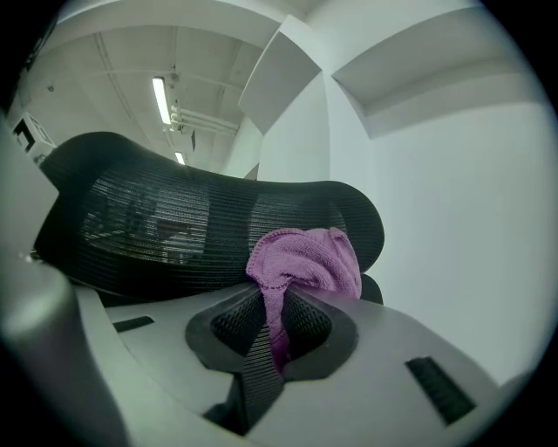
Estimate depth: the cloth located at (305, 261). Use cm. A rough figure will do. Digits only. 10
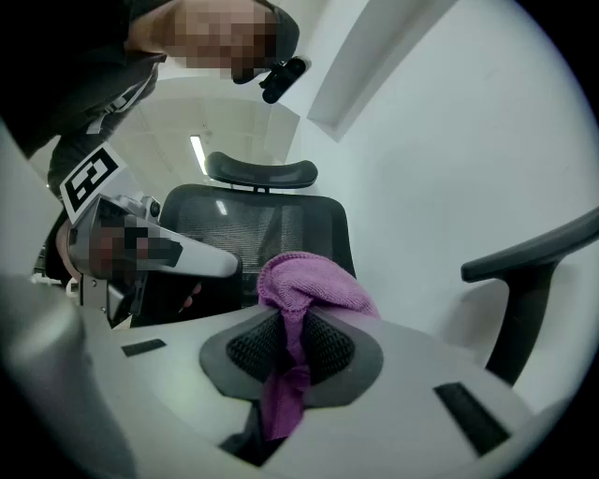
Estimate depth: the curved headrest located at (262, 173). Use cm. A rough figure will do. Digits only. 42
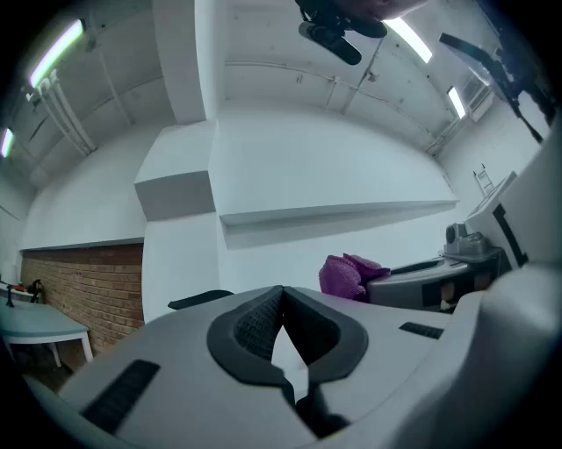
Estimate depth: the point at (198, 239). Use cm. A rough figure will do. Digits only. 57
